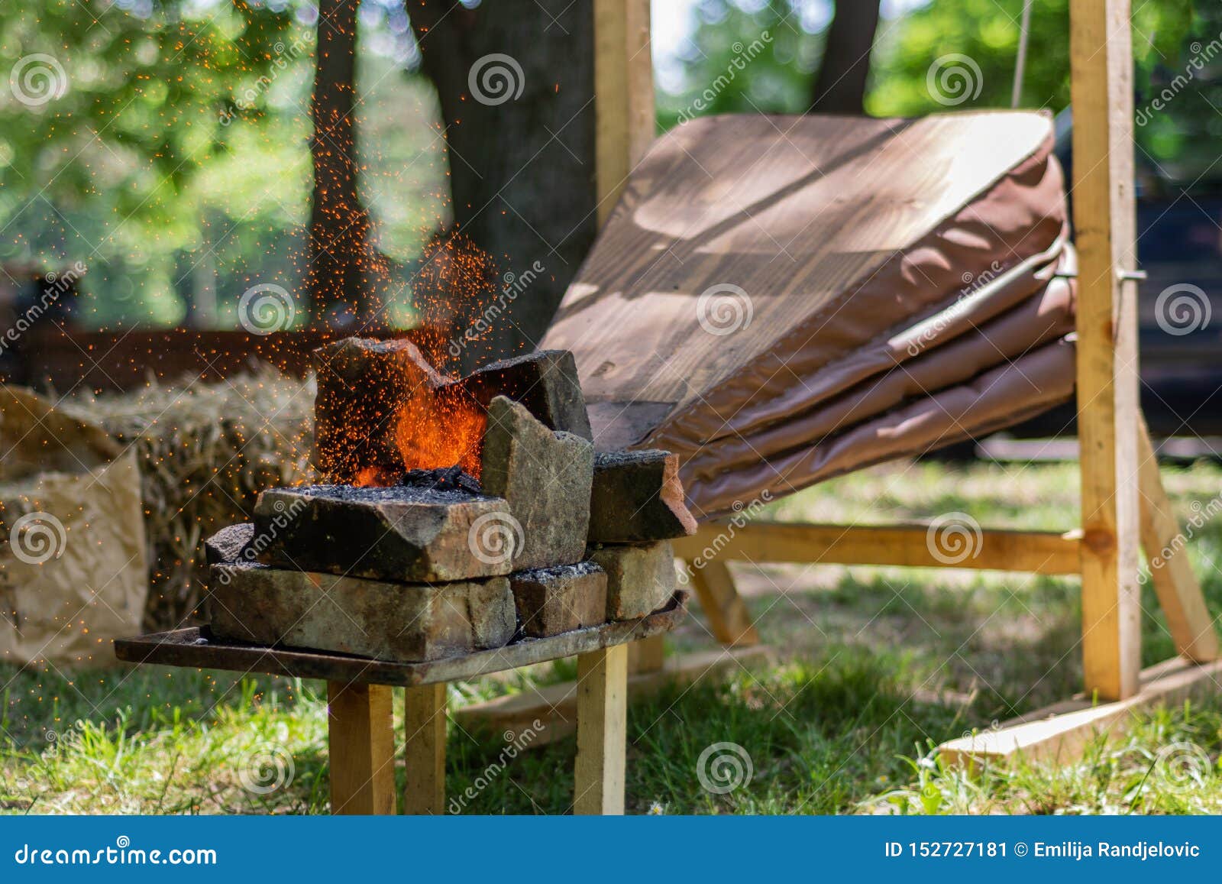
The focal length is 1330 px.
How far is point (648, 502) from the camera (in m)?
2.42
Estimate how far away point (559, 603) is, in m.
2.27
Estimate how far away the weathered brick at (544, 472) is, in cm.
229.5
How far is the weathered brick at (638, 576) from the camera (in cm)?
245.7
